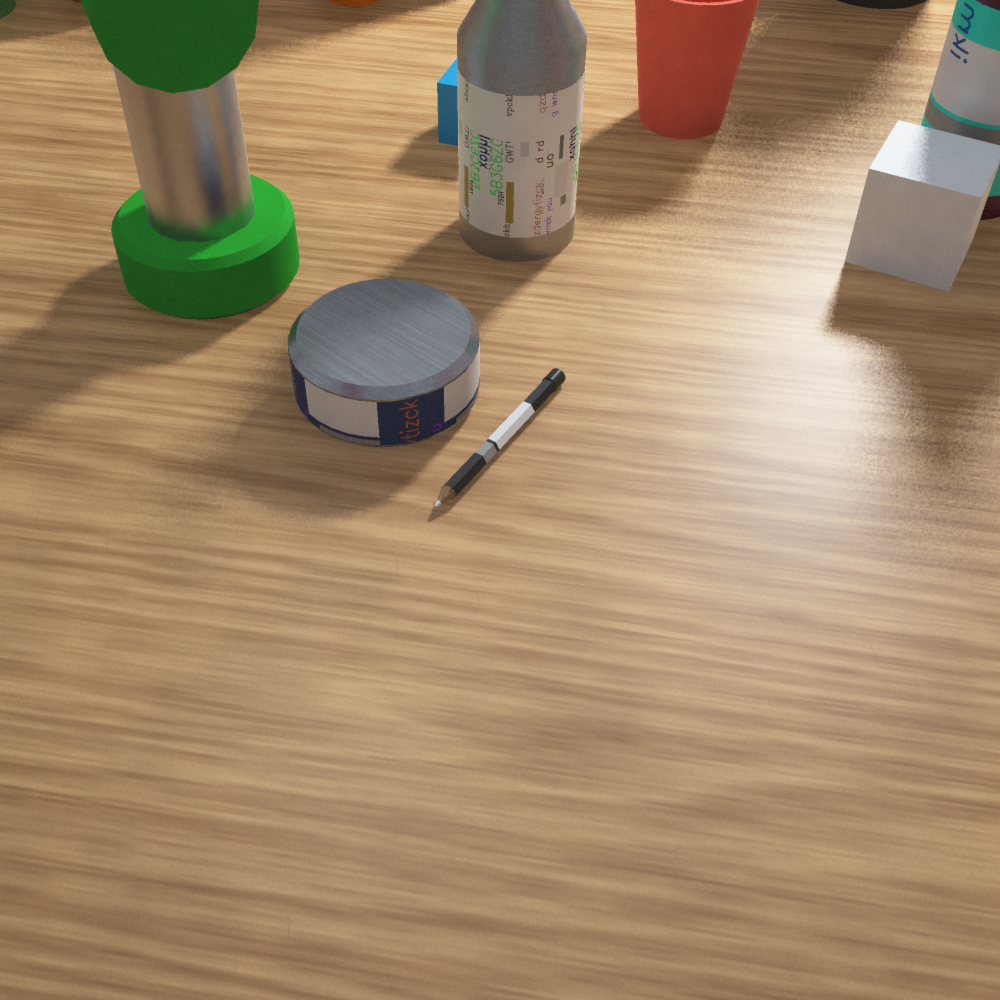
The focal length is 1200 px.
From where this photo was taken, how far away is pixel <968, 750>? Answer in a sentence. -> Relative to the camera, pixel <968, 750> sits at a depth of 42.3 cm.
From where this photo was taken, how far away is the block @ <922, 204>? Answer in a sentence. -> Relative to the camera, the block @ <922, 204> sits at a depth of 59.0 cm.
From where this photo was taken, how far away is the pencil @ <500, 436>? Answer in a sentence. -> Relative to the camera, the pencil @ <500, 436> sits at a depth of 52.2 cm.
From where this photo was taken, how far away is the can @ <385, 362>? Answer in a sentence. -> Relative to the camera, the can @ <385, 362> sits at a depth of 51.3 cm.
